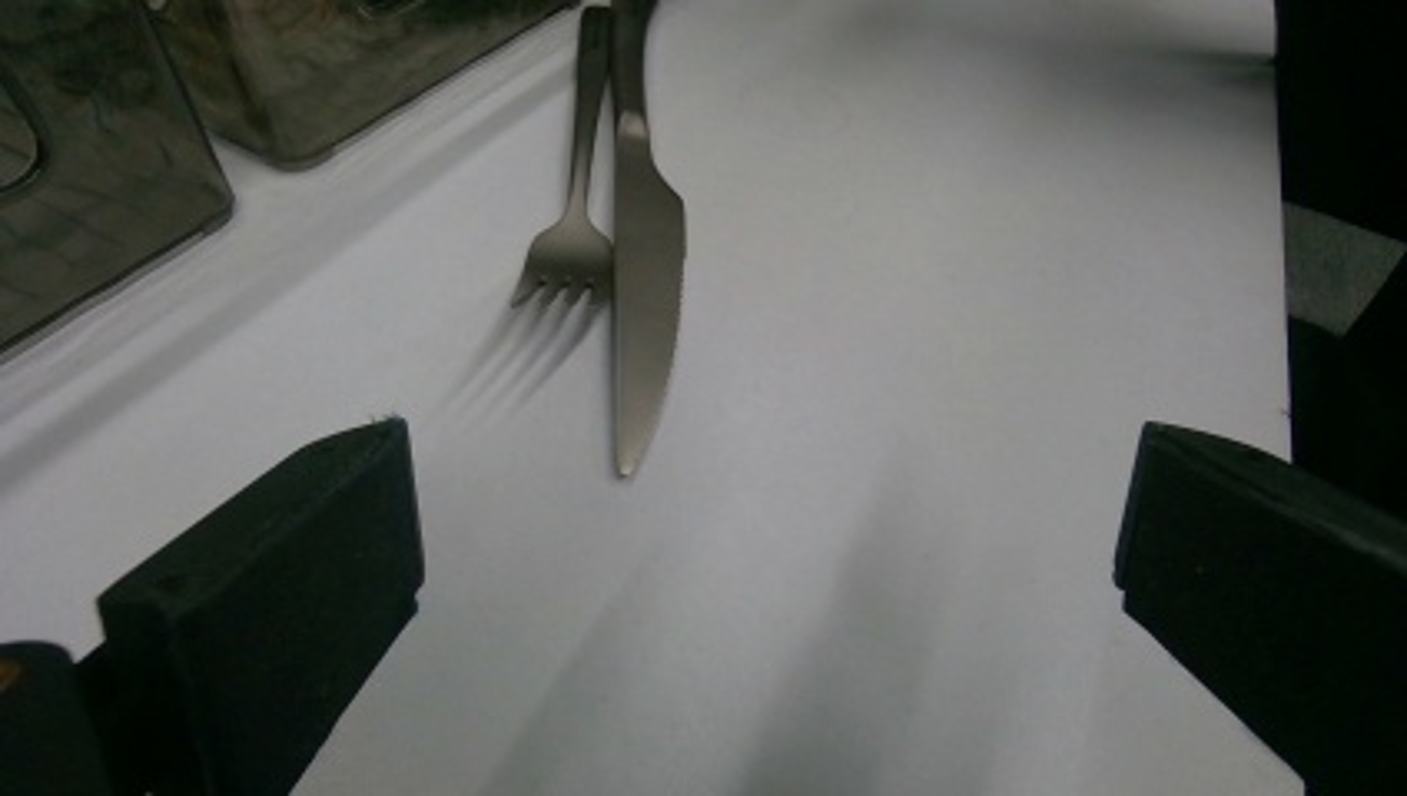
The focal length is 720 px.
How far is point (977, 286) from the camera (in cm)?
20.5
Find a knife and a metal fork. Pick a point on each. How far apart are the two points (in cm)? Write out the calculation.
Knife: at (645, 250), depth ≈ 19.4 cm
Metal fork: at (572, 213), depth ≈ 20.2 cm
Difference across the image ≈ 2.4 cm
Depth difference = 20.2 - 19.4 = 0.8 cm
Total distance = sqrt(difference across the image^2 + depth difference^2) = sqrt(2.4^2 + 0.8^2) = 2.5 cm
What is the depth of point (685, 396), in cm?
16.9
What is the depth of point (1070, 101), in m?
0.281
